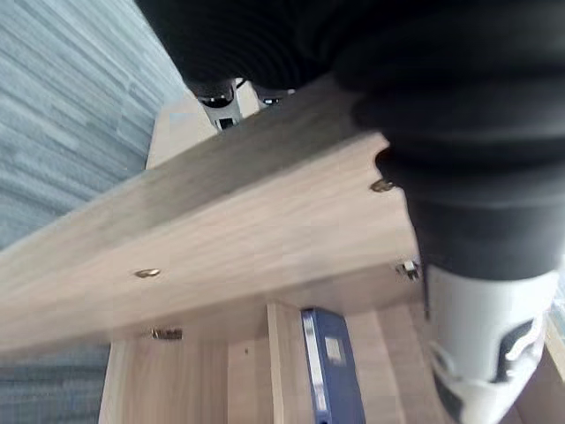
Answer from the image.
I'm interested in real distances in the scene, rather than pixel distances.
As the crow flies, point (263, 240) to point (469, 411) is 9.0 cm.
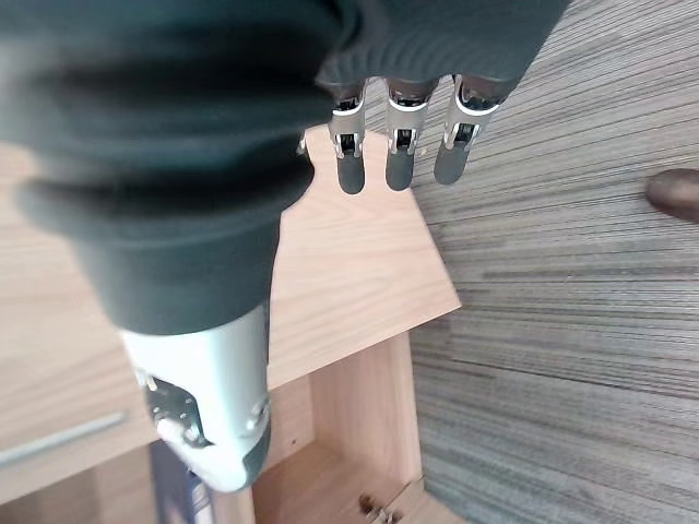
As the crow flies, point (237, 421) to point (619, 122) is 63.8 cm.
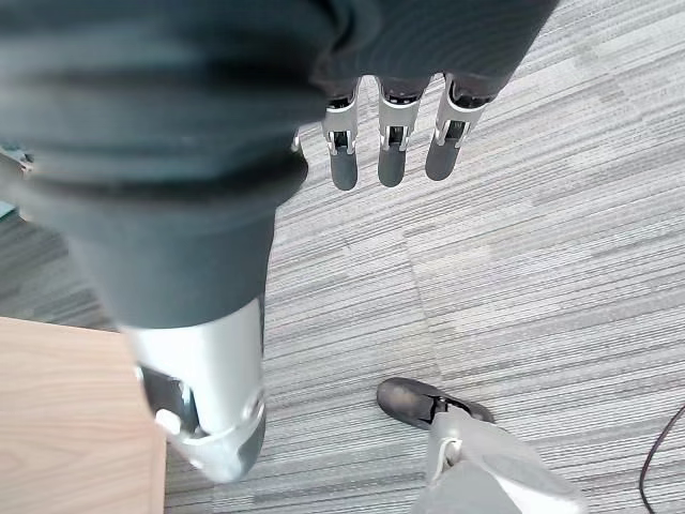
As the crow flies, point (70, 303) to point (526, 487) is 104.0 cm.
